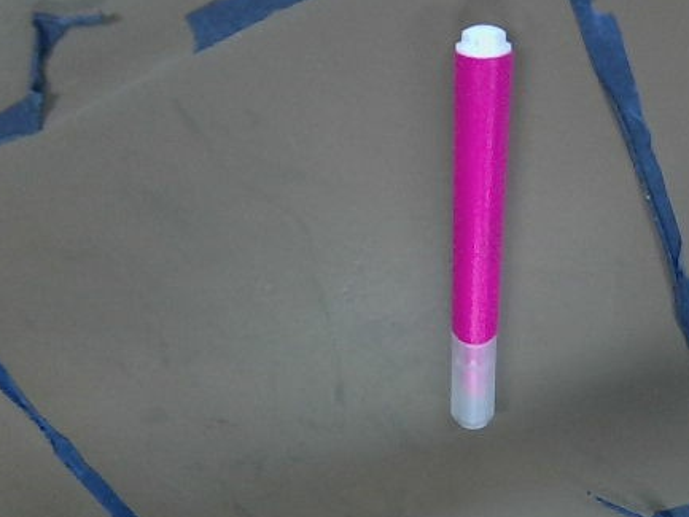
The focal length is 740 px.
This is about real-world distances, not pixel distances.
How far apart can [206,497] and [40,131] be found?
0.513 feet

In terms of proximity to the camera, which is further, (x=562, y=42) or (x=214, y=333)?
(x=214, y=333)

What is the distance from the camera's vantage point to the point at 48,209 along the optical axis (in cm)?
24.9

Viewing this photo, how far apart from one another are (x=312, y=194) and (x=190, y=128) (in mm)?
42

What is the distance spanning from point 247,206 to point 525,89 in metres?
0.094

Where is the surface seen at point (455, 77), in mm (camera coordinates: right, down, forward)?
(31, -50, 205)

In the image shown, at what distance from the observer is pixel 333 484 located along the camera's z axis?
29.3 centimetres

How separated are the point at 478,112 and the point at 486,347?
79 mm

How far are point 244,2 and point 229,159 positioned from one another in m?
0.047

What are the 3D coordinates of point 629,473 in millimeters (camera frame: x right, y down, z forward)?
(110, 83, 272)

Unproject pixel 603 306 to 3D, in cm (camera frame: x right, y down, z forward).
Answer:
(8.7, 1.6, 24.0)

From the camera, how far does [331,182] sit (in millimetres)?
232

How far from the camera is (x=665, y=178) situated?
0.713 feet

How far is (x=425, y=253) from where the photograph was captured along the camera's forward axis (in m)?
0.240

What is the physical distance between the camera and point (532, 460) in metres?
0.275

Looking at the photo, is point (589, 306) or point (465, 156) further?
point (589, 306)

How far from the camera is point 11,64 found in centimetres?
22.8

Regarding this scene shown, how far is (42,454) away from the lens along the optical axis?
0.302 meters

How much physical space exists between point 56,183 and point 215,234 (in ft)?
0.169

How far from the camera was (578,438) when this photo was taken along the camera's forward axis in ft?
0.877

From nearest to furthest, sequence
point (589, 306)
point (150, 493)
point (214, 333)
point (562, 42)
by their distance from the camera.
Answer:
point (562, 42)
point (589, 306)
point (214, 333)
point (150, 493)

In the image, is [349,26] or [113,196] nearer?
[349,26]

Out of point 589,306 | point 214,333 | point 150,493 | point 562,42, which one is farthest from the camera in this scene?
point 150,493
